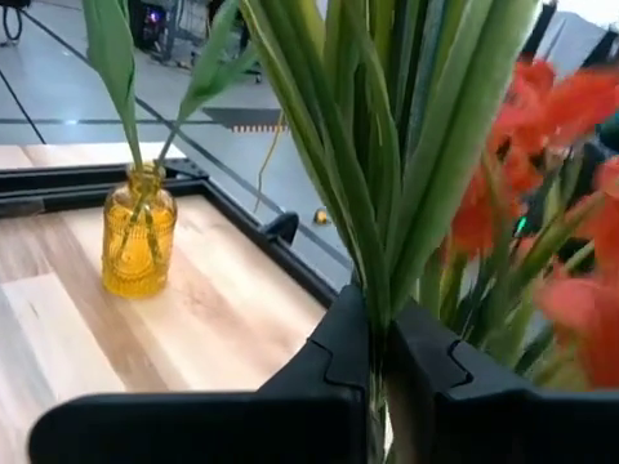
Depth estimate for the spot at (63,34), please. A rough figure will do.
422 cm
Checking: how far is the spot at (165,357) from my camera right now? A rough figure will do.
38 cm
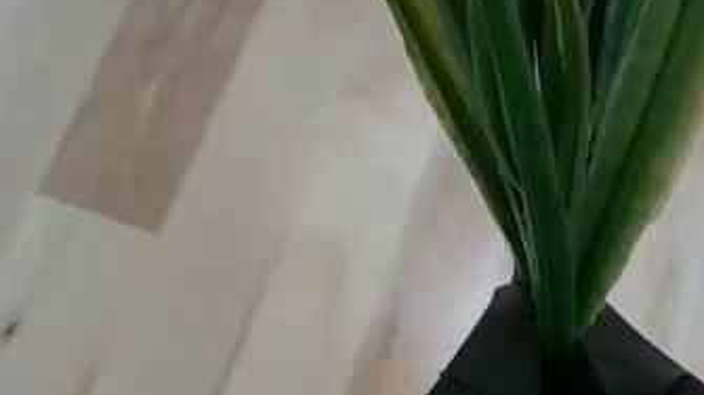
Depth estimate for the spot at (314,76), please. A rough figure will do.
30 cm
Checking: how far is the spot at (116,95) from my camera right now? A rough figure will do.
29 cm
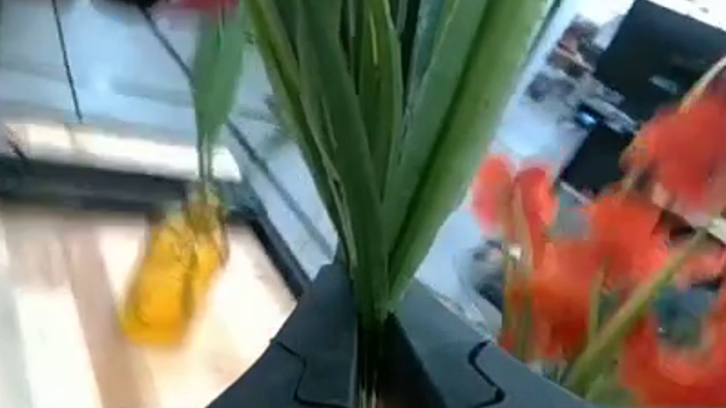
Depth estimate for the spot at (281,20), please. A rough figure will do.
9 cm
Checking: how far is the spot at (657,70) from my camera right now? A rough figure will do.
288 cm
